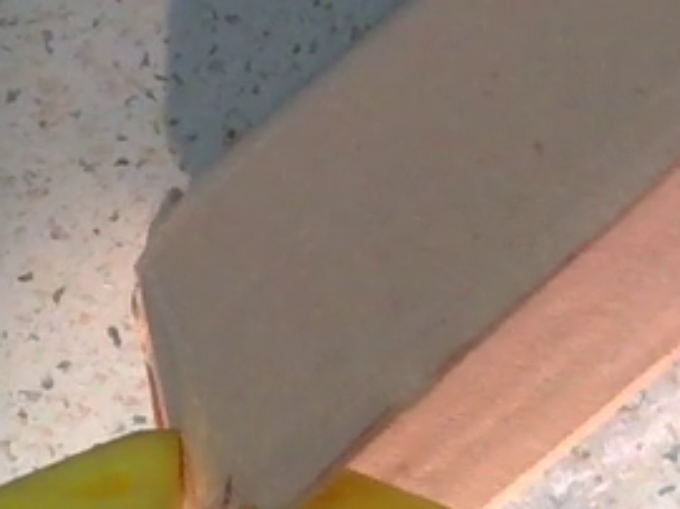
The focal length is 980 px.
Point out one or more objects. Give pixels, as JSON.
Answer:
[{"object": "box", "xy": [567, 107]}]

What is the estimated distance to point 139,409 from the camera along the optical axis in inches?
7.96

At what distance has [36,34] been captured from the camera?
0.631ft

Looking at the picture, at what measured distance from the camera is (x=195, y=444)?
8.8 cm

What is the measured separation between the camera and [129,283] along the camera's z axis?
7.86 inches

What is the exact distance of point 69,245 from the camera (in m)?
0.20

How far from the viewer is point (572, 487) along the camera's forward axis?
213 mm

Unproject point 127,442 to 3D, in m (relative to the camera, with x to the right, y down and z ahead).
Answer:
(-0.019, 0.016, 0.087)

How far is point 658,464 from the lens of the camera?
21.4 cm

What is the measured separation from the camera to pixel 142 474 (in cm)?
8.1
